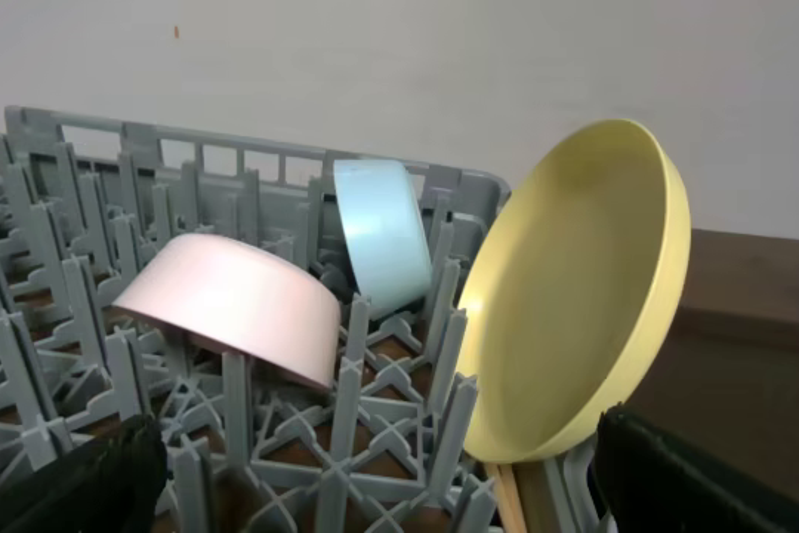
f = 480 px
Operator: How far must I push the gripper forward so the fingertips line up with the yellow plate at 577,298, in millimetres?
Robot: About 147 mm.
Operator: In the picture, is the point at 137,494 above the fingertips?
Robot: No.
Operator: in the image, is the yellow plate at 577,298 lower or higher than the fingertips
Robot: Higher.
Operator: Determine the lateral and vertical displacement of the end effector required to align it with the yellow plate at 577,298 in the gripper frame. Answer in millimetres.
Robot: 107 mm right, then 52 mm down.
